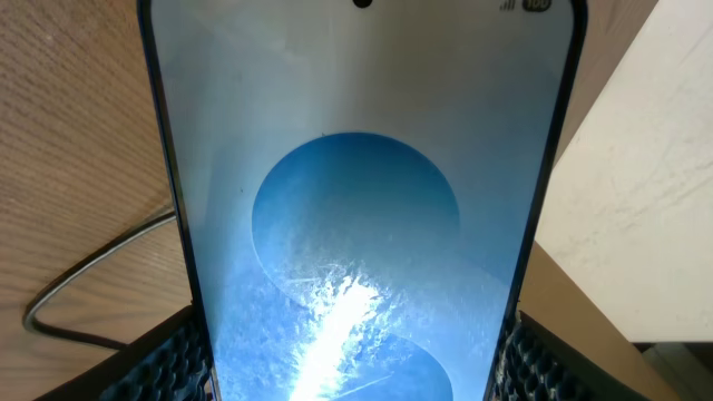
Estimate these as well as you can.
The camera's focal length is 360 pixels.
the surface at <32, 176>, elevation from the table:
0.0 inches.
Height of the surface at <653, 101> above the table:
2.1 inches.
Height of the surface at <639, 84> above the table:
1.2 inches.
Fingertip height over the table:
4.9 inches.
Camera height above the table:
5.4 inches.
